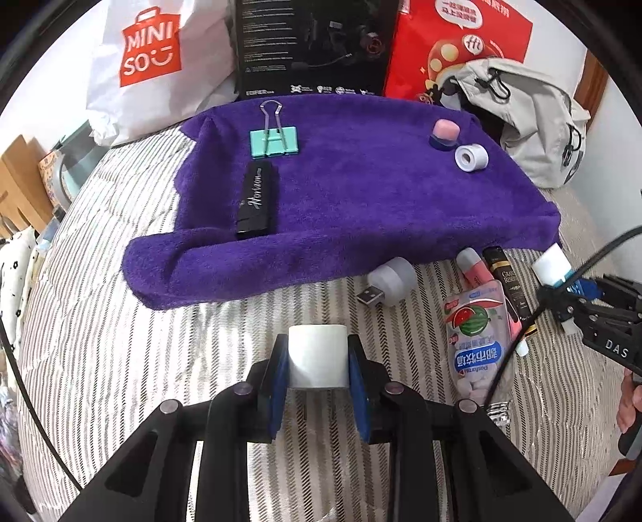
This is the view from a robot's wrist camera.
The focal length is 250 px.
How far is the teal binder clip at (274, 139) from the pink-capped jar at (444, 135)?
(A) 79.0 cm
(B) 9.1 cm
(C) 38.5 cm
(D) 18.8 cm
D

How far is the white USB lamp at (387, 279) from the white cylinder at (317, 355)?
(A) 3.2 cm
(B) 1.8 cm
(C) 10.1 cm
(D) 5.7 cm
D

How far is the black case at (259, 203) from the small white roll at (472, 158)?
(A) 36.9 cm
(B) 22.1 cm
B

How far is the purple towel at (361, 193) from the candy pouch at (478, 341)?
(A) 6.6 cm
(B) 13.6 cm
B

